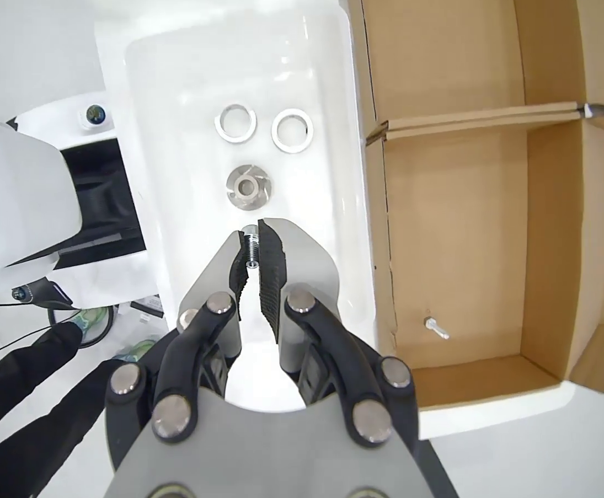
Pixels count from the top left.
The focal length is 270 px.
Input: I'd like to know how much farther the point at (86, 485) is than the point at (101, 37) from where the camera is. Tell me briefly.
Output: Something like 1.008 metres.
Input: Give the depth of the point at (552, 403) relative to the camera. Tell me briefly.
Output: Maybe 0.425 metres.
Input: Is the point at (230, 142) farther from the camera than the point at (429, 426), or is it the other way around? Tell me briefly.
Output: The point at (429, 426).
Input: Report the depth value at the point at (19, 474). Answer in a sentence.
Output: It's roughly 0.544 metres from the lens.
Input: Estimate, in the real 3D scene, the distance from the point at (19, 474) to the point at (230, 142). Answer in a sentence.
Output: They're about 0.946 metres apart.
Input: I need to know: is the point at (37, 145) over 0.2 metres from the camera? Yes or no?
Output: Yes
